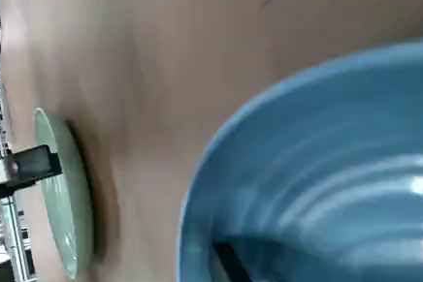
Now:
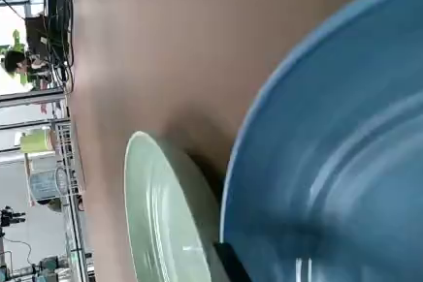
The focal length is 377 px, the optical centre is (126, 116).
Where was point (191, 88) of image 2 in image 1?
[74, 58]
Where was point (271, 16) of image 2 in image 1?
[99, 24]
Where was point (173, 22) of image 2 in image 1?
[64, 14]
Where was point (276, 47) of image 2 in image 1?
[102, 39]
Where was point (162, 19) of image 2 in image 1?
[59, 10]
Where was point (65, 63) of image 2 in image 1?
out of view
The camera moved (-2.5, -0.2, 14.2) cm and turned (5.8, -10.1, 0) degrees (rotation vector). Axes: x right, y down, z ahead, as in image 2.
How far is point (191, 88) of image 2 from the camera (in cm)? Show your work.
Same point in image 1: (74, 58)
Lens distortion: small
With the camera's turn undone = (74, 58) rotated by (-5.8, 10.1, 0) degrees = (141, 97)
Parallax in x = 141 - 191 = -50 px
Pixels from centre = 141 - 126 = 15 px
Depth = (focal length · move right - pixels from centre · move ahead) / parallax = (377 · (-2.5) - 15 · 14.2) / (-50) = (-942.5 - 213) / (-50) = -1155.5 / (-50) = 23.1 cm
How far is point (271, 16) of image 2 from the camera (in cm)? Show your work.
Same point in image 1: (99, 24)
Lens distortion: small
With the camera's turn undone = (99, 24) rotated by (-5.8, 10.1, 0) degrees = (166, 63)
Parallax in x = 166 - 271 = -105 px
Pixels from centre = 166 - 126 = 40 px
Depth = (focal length · move right - pixels from centre · move ahead) / parallax = (377 · (-2.5) - 40 · 14.2) / (-105) = (-942.5 - 568) / (-105) = -1510.5 / (-105) = 14.4 cm
